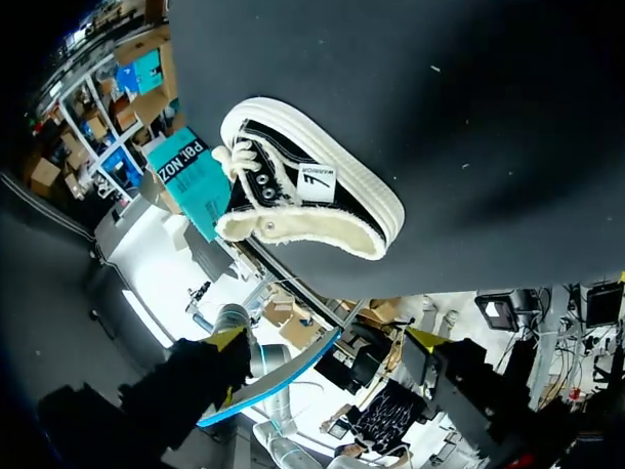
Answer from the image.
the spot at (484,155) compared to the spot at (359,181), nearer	spot at (484,155)
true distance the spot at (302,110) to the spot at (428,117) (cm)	13.2
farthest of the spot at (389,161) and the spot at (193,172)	spot at (193,172)
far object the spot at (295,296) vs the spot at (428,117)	spot at (295,296)
